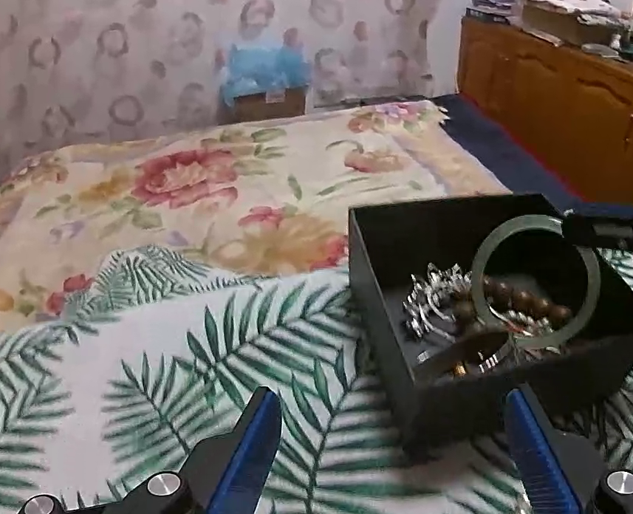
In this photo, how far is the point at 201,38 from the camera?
5.809 ft

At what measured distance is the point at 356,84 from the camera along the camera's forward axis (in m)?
2.04

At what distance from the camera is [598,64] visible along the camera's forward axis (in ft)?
4.14

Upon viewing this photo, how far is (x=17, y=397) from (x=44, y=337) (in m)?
0.05

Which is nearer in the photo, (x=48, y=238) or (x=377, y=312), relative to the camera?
(x=377, y=312)

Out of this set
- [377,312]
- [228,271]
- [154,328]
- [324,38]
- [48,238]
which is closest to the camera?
[377,312]

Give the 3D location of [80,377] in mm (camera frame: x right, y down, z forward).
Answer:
(-144, 68, 239)

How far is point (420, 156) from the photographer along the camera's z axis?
1.12 metres

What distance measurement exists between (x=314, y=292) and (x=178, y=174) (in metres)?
0.91

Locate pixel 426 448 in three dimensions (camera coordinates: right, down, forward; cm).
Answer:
(4.9, 8.8, 19.2)

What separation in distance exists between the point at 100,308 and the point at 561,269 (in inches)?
21.48

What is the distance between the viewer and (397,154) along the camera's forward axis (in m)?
1.13

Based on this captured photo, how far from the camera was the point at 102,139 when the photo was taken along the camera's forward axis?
186.2 centimetres

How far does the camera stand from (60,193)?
1.02m

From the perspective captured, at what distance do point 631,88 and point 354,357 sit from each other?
1481 millimetres

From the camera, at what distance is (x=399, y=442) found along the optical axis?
0.652 ft

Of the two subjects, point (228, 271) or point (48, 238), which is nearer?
point (228, 271)

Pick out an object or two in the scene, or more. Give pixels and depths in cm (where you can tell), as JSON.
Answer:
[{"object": "pale green bangle", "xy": [535, 280]}, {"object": "black box", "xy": [587, 361], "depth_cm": 17.0}, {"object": "leaf-print cover", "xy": [159, 413], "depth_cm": 22.0}, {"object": "wooden cabinet", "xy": [617, 110], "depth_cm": 123.5}]
